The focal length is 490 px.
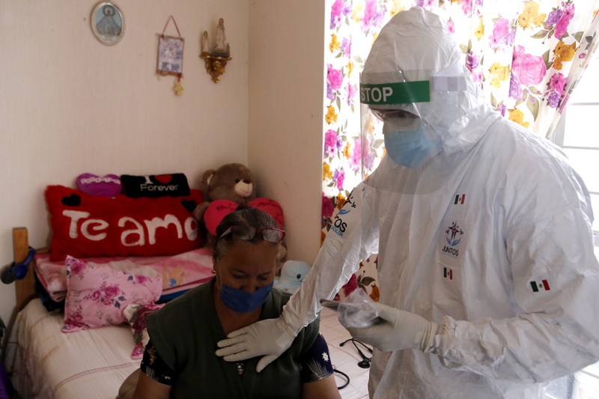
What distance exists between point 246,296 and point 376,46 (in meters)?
0.69

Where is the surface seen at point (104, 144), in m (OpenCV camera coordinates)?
(-1.12, -0.32, 2.79)

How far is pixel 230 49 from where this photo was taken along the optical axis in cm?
320

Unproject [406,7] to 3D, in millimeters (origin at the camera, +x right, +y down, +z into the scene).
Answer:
(470, -841, 2123)

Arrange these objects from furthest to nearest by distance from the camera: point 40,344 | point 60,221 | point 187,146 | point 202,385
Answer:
point 187,146
point 60,221
point 40,344
point 202,385

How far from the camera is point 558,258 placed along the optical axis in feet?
2.96

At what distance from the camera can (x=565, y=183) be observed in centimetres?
96

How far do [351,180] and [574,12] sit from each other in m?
1.25

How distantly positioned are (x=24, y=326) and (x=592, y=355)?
2442mm

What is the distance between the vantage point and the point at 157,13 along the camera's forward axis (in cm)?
288

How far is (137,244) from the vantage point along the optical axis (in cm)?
272

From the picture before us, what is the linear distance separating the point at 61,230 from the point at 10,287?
0.40 metres

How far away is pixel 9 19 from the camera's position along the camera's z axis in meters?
2.45

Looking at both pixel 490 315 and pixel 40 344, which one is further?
pixel 40 344

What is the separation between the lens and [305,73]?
2.74 m

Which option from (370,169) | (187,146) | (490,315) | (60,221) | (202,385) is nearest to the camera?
(490,315)

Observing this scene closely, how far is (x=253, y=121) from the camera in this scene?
328 centimetres

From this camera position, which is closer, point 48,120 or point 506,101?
point 506,101

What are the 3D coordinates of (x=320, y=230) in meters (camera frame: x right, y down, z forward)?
(0.11, 0.18, 2.70)

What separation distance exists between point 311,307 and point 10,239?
199cm

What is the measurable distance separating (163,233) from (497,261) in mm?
2144

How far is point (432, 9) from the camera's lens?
6.44ft
